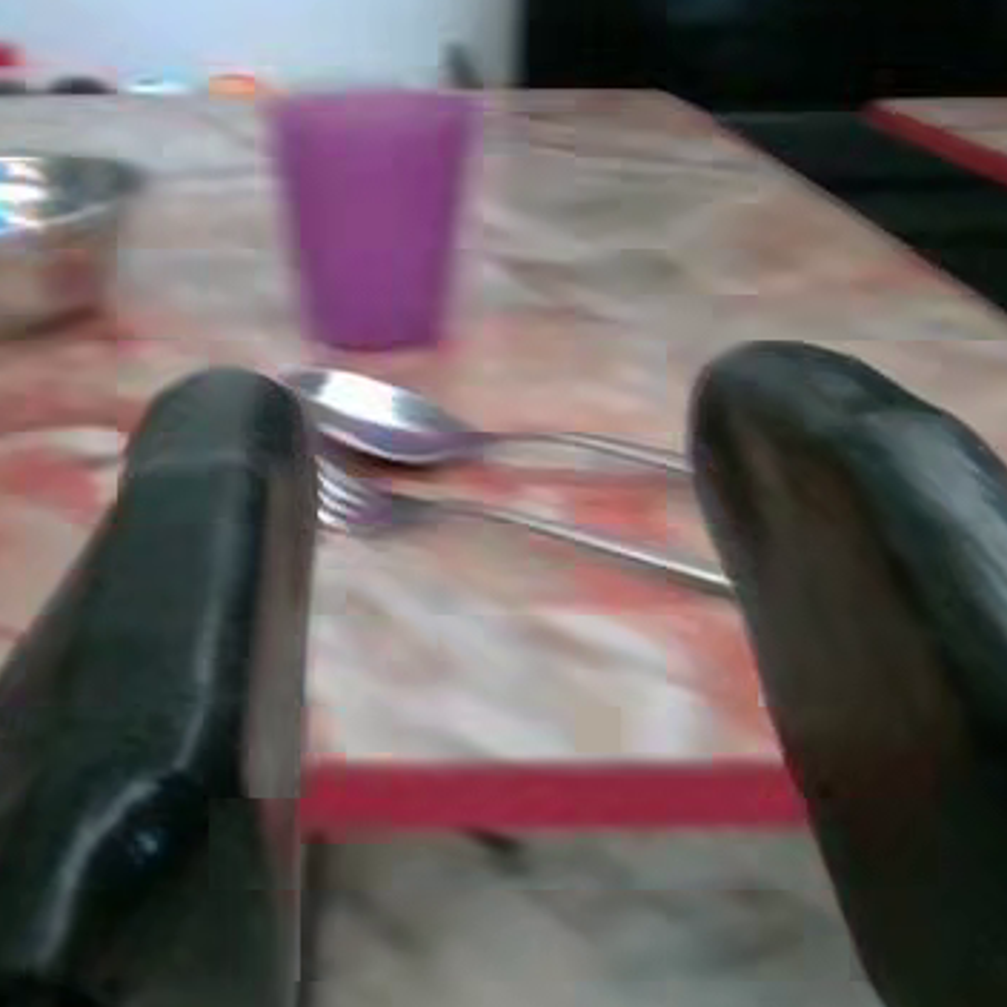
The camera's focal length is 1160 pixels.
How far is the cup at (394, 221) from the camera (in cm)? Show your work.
Real size ≈ 6.1 cm
Opposite edges: (287, 221), (459, 221)
Apparent size = 459 - 287 = 172 px
Distance from the camera = focal length · real size / apparent size = 1160 · 6.1 / 172 = 41.1 cm
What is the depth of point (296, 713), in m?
0.071
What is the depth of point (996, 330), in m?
0.415
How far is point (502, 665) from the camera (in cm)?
23.6
